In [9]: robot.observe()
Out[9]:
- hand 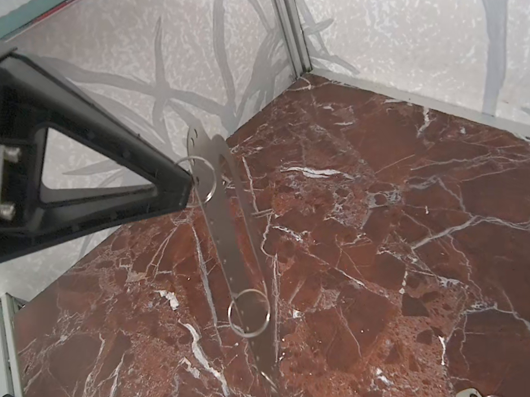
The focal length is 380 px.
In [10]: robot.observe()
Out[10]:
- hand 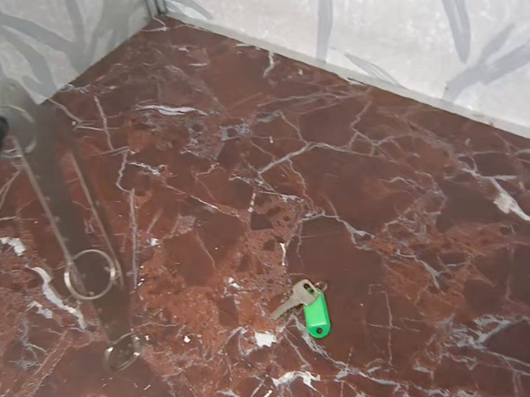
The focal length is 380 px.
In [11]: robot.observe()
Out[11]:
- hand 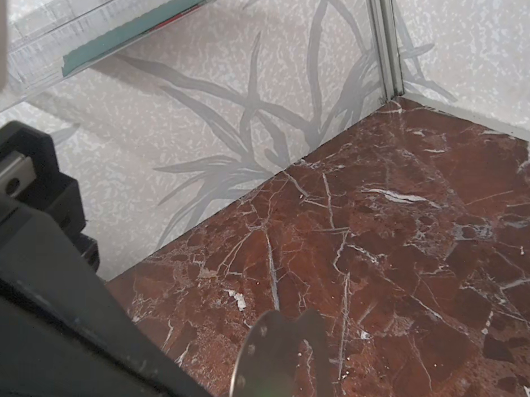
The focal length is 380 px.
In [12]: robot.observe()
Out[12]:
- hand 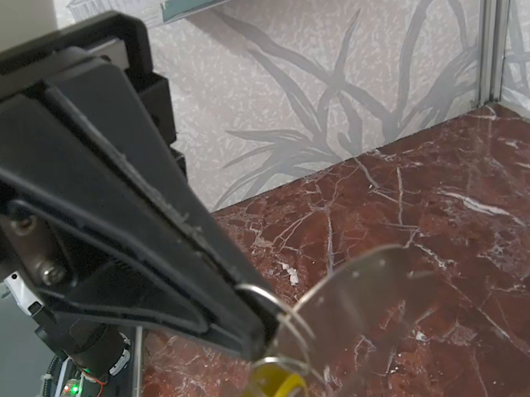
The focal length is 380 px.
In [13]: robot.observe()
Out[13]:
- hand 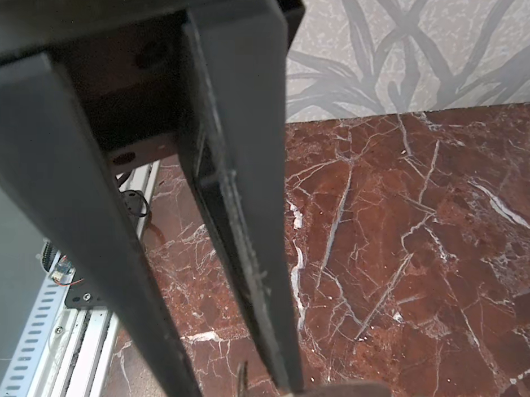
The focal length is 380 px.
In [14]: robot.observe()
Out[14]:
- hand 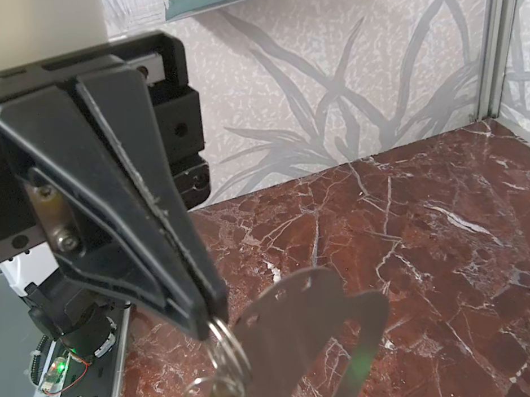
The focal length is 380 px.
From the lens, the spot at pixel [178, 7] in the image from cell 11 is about 0.535 meters away.
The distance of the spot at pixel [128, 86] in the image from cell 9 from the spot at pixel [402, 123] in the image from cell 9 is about 0.462 meters.
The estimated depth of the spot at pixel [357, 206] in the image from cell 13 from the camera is 0.576 meters.
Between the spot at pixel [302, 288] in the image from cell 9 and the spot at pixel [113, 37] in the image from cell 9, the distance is 0.486 meters.
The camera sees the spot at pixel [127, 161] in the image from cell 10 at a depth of 0.532 meters.
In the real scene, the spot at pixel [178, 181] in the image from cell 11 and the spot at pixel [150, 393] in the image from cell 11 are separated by 0.677 meters, point to point.
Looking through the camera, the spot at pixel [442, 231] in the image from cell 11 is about 0.519 meters away.
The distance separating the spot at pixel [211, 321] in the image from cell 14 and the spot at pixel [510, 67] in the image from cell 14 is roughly 0.831 meters.
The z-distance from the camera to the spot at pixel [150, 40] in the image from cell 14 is 0.151 meters.
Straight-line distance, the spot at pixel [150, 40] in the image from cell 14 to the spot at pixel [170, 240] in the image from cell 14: 0.091 meters.
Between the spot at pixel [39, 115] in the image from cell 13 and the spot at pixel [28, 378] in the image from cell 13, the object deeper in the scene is the spot at pixel [28, 378] in the image from cell 13.
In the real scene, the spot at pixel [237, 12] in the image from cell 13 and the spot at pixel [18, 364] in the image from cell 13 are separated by 0.529 meters, point to point.
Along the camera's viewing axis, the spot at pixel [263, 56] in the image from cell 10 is 0.644 meters out.
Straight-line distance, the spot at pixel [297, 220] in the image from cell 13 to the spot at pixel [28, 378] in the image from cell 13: 0.399 meters.
